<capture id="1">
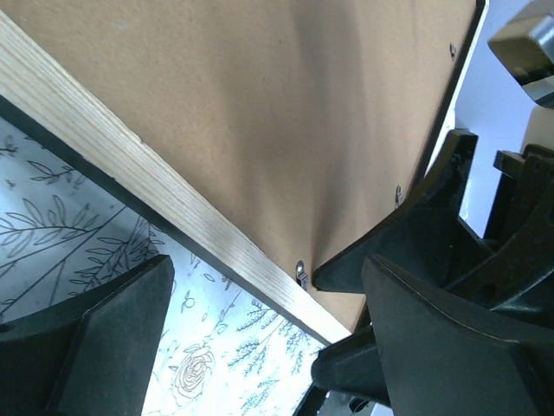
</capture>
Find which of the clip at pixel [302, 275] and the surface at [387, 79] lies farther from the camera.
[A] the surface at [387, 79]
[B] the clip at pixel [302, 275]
[A]
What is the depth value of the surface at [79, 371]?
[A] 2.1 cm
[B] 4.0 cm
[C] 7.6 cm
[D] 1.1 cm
[C]
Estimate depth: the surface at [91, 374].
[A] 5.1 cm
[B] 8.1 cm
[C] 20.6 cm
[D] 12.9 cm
[B]
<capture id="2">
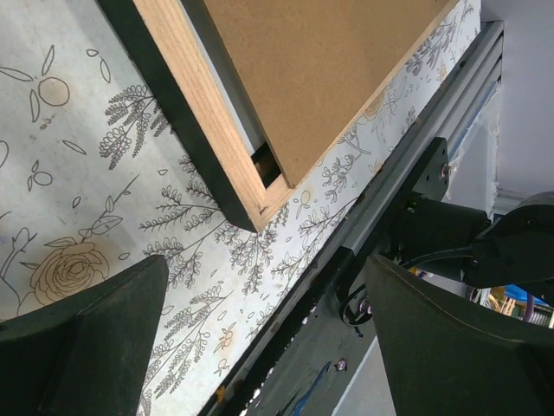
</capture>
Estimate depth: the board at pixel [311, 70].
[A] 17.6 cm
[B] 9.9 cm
[A]
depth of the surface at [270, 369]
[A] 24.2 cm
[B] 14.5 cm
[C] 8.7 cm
[A]
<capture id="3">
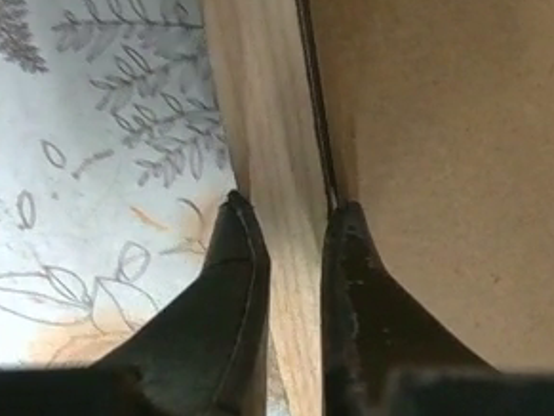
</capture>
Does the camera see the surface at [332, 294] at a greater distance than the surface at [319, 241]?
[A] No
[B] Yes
[A]
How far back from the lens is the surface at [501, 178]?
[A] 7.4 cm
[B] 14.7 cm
[B]
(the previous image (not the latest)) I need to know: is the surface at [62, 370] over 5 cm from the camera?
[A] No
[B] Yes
[B]
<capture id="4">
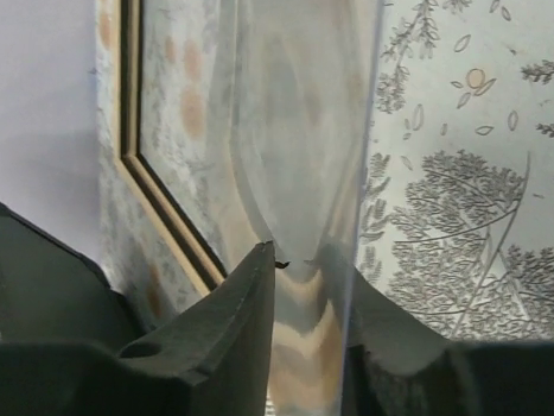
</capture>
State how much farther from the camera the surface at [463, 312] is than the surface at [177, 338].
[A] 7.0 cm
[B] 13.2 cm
[B]
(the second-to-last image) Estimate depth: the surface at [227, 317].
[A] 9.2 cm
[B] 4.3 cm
[A]
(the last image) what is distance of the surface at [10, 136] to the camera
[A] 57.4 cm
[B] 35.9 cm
[A]
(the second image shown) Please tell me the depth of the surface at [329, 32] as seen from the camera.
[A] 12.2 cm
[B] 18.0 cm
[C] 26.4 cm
[B]
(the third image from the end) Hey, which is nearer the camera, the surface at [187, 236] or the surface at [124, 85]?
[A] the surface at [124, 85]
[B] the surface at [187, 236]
[A]
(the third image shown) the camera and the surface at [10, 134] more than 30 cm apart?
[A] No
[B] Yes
[A]
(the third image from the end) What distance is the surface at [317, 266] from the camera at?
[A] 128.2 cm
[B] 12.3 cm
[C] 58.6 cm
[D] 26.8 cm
[D]
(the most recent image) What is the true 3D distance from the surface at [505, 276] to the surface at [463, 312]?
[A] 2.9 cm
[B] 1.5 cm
[A]
